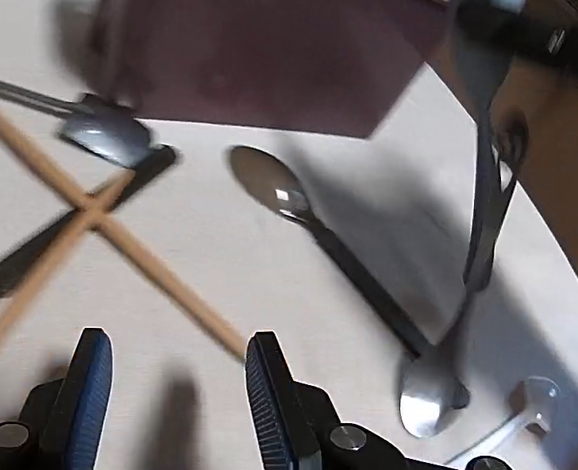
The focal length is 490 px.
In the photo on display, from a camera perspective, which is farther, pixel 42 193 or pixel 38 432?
pixel 42 193

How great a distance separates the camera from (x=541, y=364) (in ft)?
0.839

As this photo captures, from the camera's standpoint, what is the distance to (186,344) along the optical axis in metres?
0.161

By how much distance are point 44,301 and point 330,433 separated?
10.7 cm

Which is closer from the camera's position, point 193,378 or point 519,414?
point 193,378

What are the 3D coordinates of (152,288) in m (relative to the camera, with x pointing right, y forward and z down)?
(-0.048, 0.167, 0.019)

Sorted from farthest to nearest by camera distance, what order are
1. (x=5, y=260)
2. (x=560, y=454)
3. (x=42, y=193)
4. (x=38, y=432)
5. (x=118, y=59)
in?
1. (x=560, y=454)
2. (x=118, y=59)
3. (x=42, y=193)
4. (x=5, y=260)
5. (x=38, y=432)

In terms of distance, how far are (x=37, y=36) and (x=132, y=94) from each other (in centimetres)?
7.6

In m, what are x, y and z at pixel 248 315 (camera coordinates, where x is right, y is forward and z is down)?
(-0.015, 0.180, 0.030)

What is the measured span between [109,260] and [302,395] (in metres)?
0.099

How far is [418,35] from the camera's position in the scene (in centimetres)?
24.7

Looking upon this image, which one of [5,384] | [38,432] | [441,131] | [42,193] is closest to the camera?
[38,432]

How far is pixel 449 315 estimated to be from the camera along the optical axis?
0.783ft

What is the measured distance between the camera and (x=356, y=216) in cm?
24.9

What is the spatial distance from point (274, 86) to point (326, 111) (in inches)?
1.63

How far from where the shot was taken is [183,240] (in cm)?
18.7

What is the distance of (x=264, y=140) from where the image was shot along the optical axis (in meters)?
0.253

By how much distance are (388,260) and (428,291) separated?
27 mm

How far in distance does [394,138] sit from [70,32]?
21.8cm

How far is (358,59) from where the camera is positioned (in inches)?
9.79

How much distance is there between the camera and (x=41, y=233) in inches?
6.15

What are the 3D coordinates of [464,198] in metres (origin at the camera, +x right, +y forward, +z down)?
(0.122, 0.322, -0.024)
